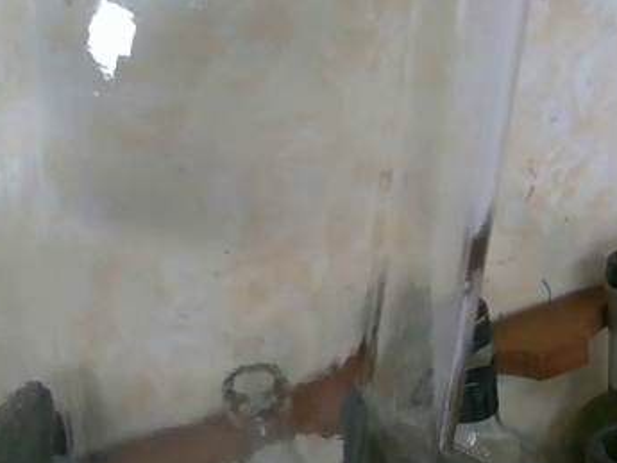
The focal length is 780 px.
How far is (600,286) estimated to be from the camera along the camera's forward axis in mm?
418

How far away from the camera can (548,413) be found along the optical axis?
0.43 metres

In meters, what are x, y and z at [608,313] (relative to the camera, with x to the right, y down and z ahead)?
(0.144, 0.041, 0.390)

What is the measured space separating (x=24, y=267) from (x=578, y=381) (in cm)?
29.8

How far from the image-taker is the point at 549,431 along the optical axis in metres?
0.44

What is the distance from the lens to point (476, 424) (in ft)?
1.18

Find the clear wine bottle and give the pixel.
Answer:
(179,176)

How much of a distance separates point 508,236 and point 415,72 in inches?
4.04

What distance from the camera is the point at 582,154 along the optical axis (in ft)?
1.26

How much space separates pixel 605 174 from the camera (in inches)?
15.49

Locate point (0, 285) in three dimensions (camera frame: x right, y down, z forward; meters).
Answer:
(-0.122, 0.021, 0.295)

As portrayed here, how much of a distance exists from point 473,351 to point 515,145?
96 millimetres

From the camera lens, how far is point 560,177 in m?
0.38

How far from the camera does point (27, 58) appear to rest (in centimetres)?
27.0
